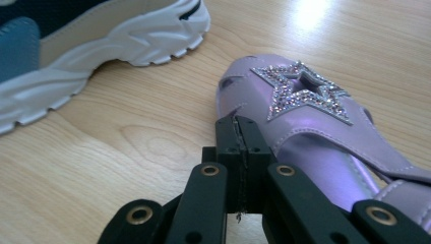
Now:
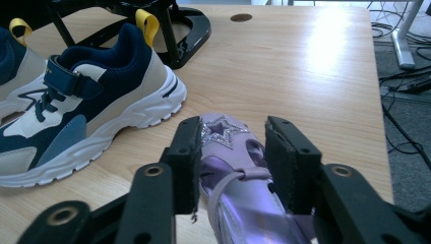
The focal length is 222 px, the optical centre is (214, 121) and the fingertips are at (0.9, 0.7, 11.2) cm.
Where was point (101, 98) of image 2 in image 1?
out of view
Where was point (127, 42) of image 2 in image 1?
out of view
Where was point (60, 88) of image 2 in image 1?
out of view
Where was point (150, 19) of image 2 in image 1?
out of view
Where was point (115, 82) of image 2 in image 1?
out of view
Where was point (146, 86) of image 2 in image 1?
out of view
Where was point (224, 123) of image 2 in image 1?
[311, 75]
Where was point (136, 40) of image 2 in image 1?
out of view
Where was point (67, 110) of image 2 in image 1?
out of view
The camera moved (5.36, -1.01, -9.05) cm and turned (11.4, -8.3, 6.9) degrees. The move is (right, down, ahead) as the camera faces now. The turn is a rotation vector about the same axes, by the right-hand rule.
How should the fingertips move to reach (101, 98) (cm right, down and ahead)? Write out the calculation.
Same point in image 1: out of view, so can't triangulate
Depth ≈ 22.0 cm
Right of the camera ≈ -11.4 cm
Down from the camera ≈ -2.3 cm
From the fingertips = (right, down, depth) - fingertips = (-11.4, -2.3, 22.0) - (0.9, 0.7, 11.2) = (-12.3, -3.0, 10.8) cm
Between the fingers? no
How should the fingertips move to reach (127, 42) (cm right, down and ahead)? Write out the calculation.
Same point in image 1: out of view, so can't triangulate
Depth ≈ 24.3 cm
Right of the camera ≈ -9.6 cm
Down from the camera ≈ -8.8 cm
From the fingertips = (right, down, depth) - fingertips = (-9.6, -8.8, 24.3) - (0.9, 0.7, 11.2) = (-10.5, -9.5, 13.1) cm
Between the fingers? no
